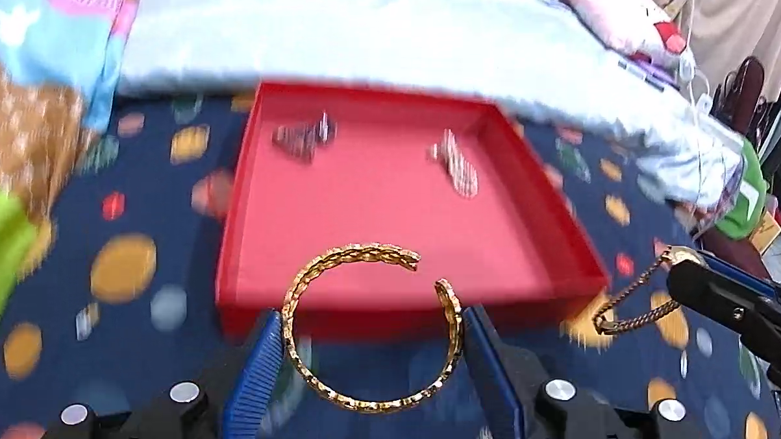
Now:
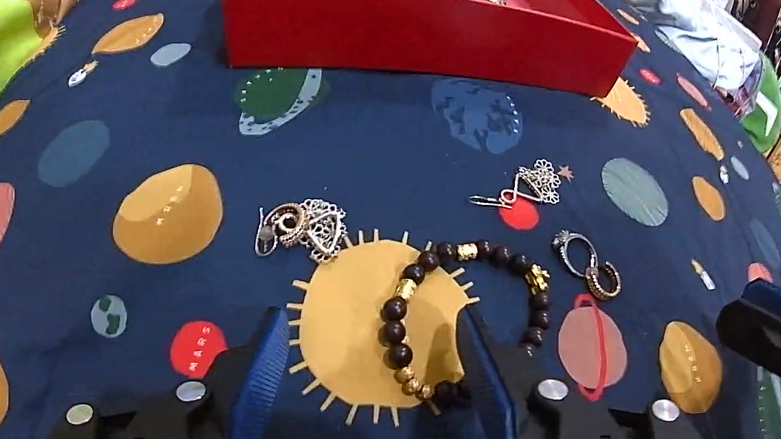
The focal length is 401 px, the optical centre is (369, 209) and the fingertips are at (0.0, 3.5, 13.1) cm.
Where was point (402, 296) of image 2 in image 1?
out of view
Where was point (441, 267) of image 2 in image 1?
out of view
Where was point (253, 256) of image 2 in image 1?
out of view
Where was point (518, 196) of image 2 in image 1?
out of view
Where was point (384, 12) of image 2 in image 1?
[369, 315]
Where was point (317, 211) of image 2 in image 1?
out of view
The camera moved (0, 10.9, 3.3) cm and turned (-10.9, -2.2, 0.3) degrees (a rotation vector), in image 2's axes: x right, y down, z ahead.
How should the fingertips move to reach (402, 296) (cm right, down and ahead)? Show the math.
In image 1: out of view, so can't triangulate
Estimated depth ≈ 13.2 cm
Right of the camera = (x - centre x) · depth / focal length = (402 - 369) · 13.2 / 401 = 1.1 cm
Down from the camera = (y - centre y) · depth / focal length = (296 - 209) · 13.2 / 401 = 2.9 cm
Offset = (right, down, depth) - fingertips = (1.1, 2.9, 13.2) - (0.0, 3.5, 13.1) = (1.1, -0.6, 0.1) cm
If I closed now, would that point be between the fingertips? yes
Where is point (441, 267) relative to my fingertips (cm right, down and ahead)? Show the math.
In image 1: out of view, so can't triangulate
Estimated depth ≈ 14.6 cm
Right of the camera = (x - centre x) · depth / focal length = (441 - 369) · 14.6 / 401 = 2.6 cm
Down from the camera = (y - centre y) · depth / focal length = (267 - 209) · 14.6 / 401 = 2.1 cm
Offset = (right, down, depth) - fingertips = (2.6, 2.1, 14.6) - (0.0, 3.5, 13.1) = (2.6, -1.4, 1.5) cm
If I closed now, would that point be between the fingertips? no
